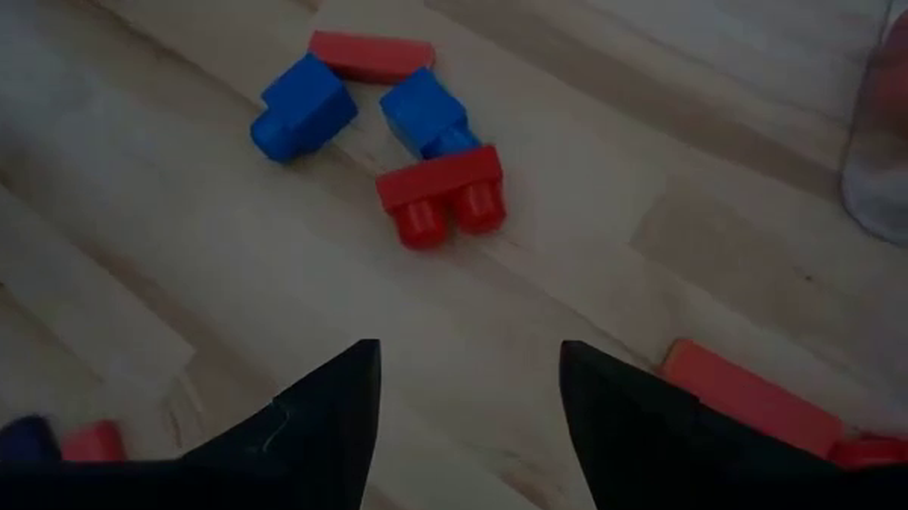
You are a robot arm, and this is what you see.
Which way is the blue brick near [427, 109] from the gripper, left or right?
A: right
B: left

B

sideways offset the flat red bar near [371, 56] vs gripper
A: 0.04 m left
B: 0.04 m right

A

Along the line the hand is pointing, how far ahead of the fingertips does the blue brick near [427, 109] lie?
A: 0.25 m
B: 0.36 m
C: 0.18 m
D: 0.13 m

C

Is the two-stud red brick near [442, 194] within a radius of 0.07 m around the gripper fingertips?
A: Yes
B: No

B

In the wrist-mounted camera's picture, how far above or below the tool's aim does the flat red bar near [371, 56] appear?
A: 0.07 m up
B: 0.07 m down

A

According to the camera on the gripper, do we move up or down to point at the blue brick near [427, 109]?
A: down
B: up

B

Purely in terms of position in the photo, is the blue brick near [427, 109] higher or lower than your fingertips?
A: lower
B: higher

B

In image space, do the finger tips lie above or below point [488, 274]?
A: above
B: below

B

